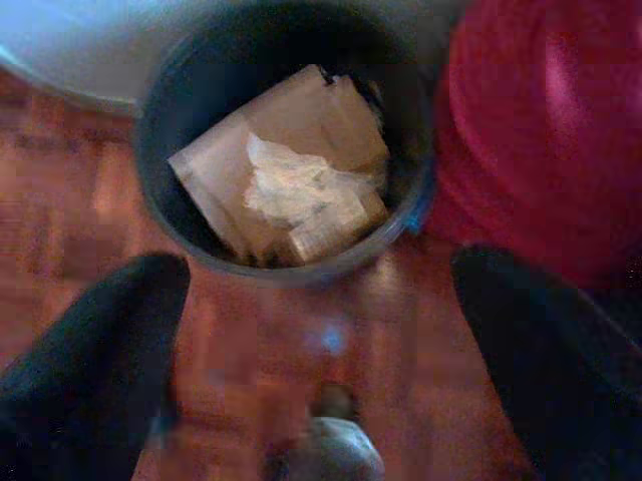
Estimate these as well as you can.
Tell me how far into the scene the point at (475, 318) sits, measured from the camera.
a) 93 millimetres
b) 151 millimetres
a) 93 millimetres
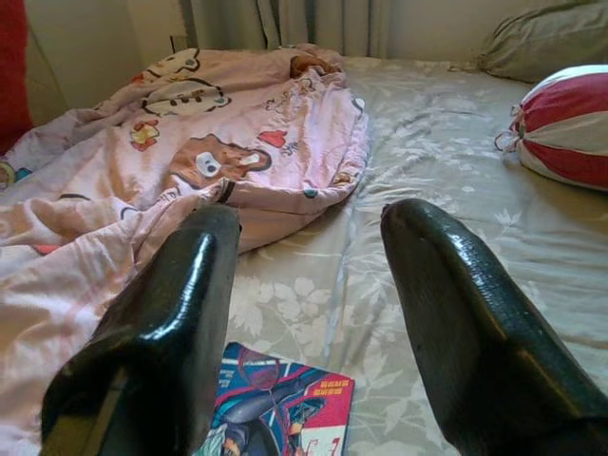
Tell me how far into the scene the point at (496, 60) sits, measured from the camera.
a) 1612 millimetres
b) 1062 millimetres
b) 1062 millimetres
